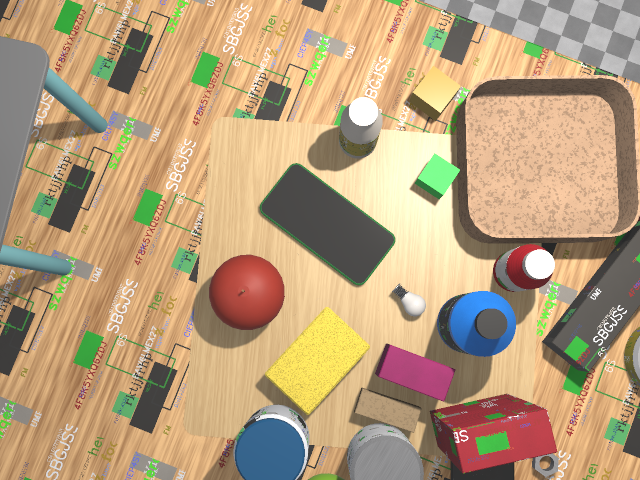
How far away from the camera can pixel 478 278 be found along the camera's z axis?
37.48 inches

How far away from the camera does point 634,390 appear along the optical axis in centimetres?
93.9

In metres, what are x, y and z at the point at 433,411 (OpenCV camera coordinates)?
(0.127, 0.192, 0.924)

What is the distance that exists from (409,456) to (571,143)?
1.353 feet

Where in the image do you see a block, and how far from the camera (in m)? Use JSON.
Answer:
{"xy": [434, 93], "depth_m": 0.934}

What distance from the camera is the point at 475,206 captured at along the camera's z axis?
3.140ft

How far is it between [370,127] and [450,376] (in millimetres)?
279

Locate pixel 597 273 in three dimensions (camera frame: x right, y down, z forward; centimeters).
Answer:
(31.7, 3.8, 94.1)

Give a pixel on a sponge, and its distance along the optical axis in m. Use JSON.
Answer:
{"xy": [317, 360], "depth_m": 0.911}

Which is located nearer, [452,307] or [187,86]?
[452,307]

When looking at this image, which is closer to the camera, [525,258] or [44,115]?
[525,258]

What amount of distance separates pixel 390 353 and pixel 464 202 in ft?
0.616

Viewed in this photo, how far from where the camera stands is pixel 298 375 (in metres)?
0.910

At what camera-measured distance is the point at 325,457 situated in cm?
93.3

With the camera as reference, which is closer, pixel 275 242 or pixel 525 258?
pixel 525 258

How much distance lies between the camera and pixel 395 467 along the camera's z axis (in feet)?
2.701

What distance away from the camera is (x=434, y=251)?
0.955 metres

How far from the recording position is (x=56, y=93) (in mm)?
805

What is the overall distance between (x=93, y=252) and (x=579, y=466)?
1.990ft
